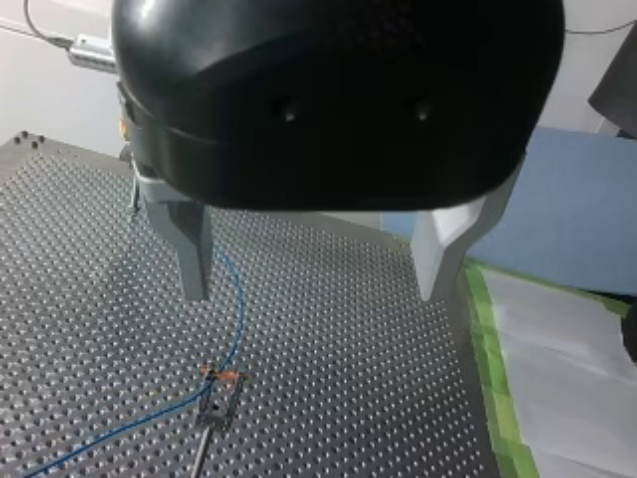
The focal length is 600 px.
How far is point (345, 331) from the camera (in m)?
0.831
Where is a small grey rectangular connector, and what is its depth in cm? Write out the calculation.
Location: (90, 52)
Endpoints: (90, 69), (98, 38)
Apparent size = √((98 − 90)² + (69 − 38)²) = 32 px
Real size ≈ 3.6 cm
Distance from the camera = focal length × real size ÷ apparent size = 600 × 3.6 ÷ 32 = 67.5 cm
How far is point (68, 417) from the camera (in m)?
0.605
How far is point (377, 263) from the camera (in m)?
1.006
